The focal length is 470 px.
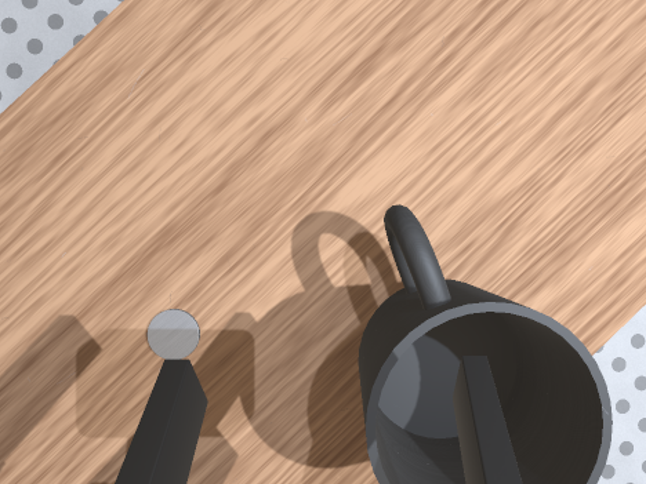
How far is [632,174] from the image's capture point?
0.21 metres

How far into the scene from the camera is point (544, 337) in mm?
167

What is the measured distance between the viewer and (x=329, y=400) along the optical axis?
223mm

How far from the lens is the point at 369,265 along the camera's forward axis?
22.2 cm

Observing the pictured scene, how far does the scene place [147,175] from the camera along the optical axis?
226 mm

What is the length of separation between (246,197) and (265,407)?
0.10 m

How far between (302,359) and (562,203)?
0.470ft

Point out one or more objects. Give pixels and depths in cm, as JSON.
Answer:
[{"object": "mug", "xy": [522, 363], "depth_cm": 20.8}, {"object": "coin", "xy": [173, 334], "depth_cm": 22.4}]

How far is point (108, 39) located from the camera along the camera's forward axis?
8.89 inches

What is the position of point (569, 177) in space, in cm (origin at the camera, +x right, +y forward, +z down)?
(11.7, 21.7, -3.1)

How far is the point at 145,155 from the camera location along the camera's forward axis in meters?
0.23

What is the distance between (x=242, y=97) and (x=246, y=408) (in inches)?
5.70

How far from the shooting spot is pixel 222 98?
224mm

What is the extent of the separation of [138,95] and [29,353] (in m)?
0.13

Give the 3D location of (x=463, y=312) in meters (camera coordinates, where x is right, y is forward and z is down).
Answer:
(0.043, 0.143, 0.022)
